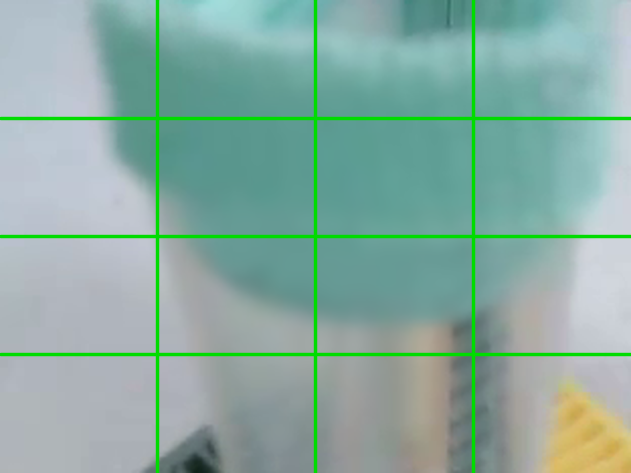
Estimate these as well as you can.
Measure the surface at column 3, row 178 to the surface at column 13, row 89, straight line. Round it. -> around 2 in
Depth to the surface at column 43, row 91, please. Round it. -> around 16 in
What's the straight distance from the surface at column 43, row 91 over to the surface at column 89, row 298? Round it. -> around 5 in
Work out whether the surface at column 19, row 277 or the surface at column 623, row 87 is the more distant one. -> the surface at column 623, row 87
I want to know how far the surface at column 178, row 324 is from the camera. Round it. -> around 12 in
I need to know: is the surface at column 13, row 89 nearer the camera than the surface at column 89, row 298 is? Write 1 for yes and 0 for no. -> 0
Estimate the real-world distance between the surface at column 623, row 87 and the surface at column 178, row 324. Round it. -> around 10 in
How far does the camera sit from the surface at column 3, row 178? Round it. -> around 14 in
